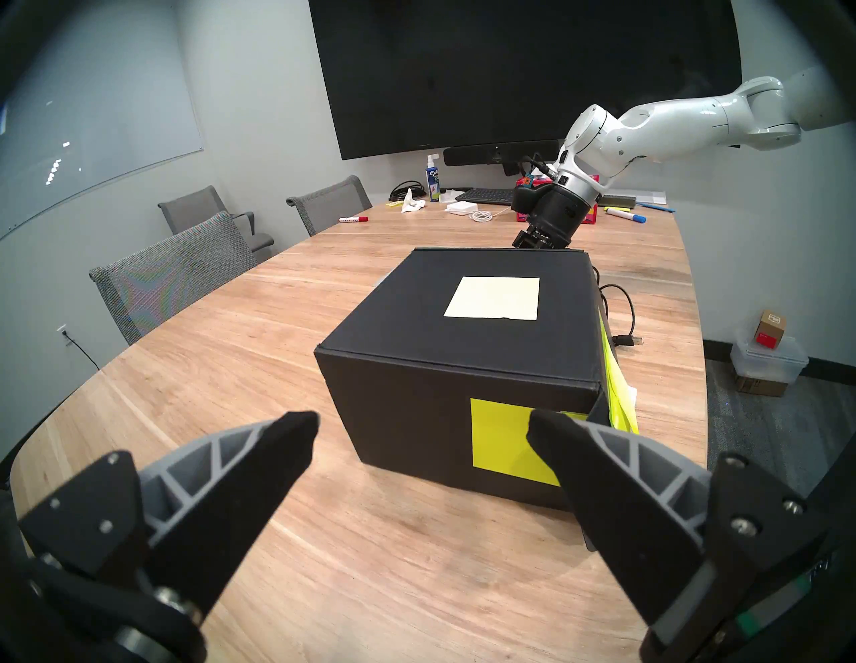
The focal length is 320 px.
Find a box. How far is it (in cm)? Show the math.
Pixel: (463, 333)
Opposite edges: (323, 375), (605, 379)
Apparent span = sqrt((605 - 323)^2 + (379 - 375)^2) = 282 px
Real span ≈ 20.8 cm
Depth = focal length * real span / apparent span = 320 * 20.8 / 282 = 23.6 cm
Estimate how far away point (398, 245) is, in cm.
93.3
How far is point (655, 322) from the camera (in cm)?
47.3
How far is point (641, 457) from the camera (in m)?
0.074
